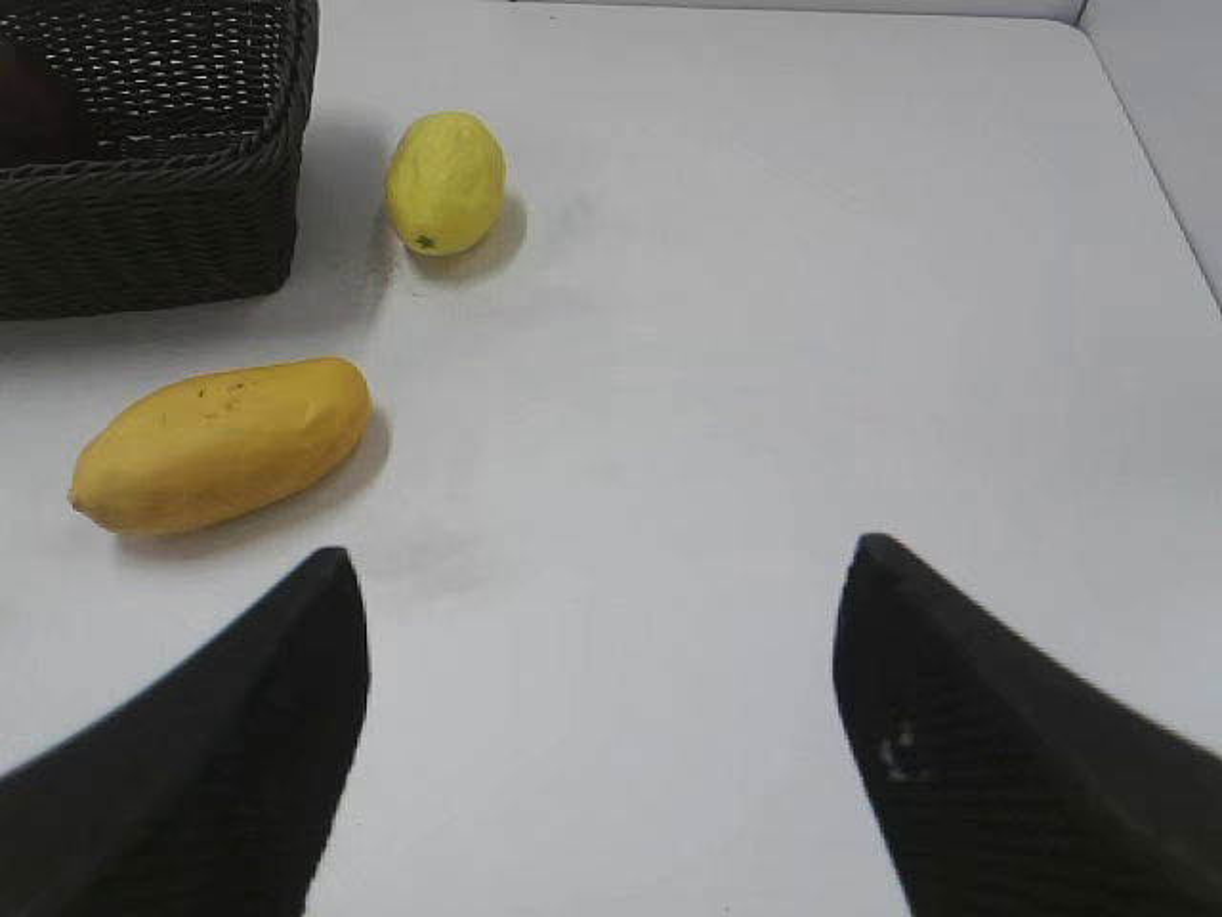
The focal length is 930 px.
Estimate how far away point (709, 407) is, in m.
0.436
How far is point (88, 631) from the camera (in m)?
0.378
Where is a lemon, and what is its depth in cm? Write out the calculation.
Pixel: (443, 182)
Endpoints: (446, 111), (446, 256)
Apparent size = 256 − 111 = 145 px
Real size ≈ 7.4 cm
Distance from the camera = focal length × real size / apparent size = 930 × 7.4 / 145 = 47.5 cm
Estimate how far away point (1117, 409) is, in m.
0.427
